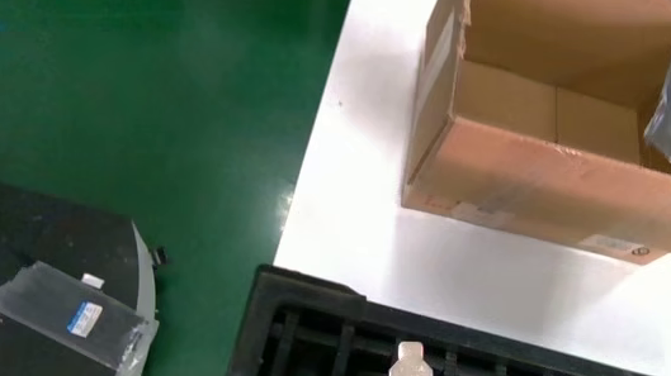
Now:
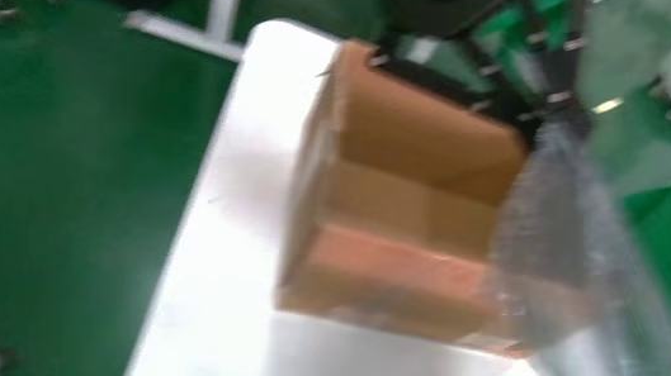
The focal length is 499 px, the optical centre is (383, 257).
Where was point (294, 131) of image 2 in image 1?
[416, 30]
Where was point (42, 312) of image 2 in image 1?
[186, 217]
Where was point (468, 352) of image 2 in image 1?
[589, 255]
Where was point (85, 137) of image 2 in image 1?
[211, 54]
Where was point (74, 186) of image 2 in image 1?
[204, 102]
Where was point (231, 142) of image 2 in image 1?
[355, 44]
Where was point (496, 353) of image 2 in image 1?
[618, 258]
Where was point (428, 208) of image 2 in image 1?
[552, 108]
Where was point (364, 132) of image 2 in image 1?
[489, 27]
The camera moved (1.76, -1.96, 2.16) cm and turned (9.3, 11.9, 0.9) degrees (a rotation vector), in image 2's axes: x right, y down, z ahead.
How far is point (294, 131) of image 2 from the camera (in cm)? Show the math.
Match in image 1: (416, 30)
Lens distortion: small
Corrected for the turn = (416, 30) rotated by (-9.3, -11.9, -0.9) degrees = (310, 121)
Disparity in x = 310 - 294 = 16 px
Pixels from centre = 310 - 383 = -73 px
Depth = (focal length * move right - pixels from centre * move ahead) / disparity = (499 * 1.76 - (-73) * 2.16) / 16 = (878.24 - (-157.68)) / 16 = 1035.92 / 16 = 64.7 cm
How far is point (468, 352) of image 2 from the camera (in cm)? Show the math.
Match in image 1: (589, 255)
Lens distortion: small
Corrected for the turn = (589, 255) rotated by (-9.3, -11.9, -0.9) degrees = (478, 332)
Disparity in y = 332 - 352 = -20 px
Pixels from centre = 332 - 257 = 75 px
Depth = (focal length * move down - pixels from centre * move ahead) / disparity = (499 * (-1.96) - 75 * 2.16) / (-20) = (-978.04 - 162) / (-20) = -1140.04 / (-20) = 57.0 cm
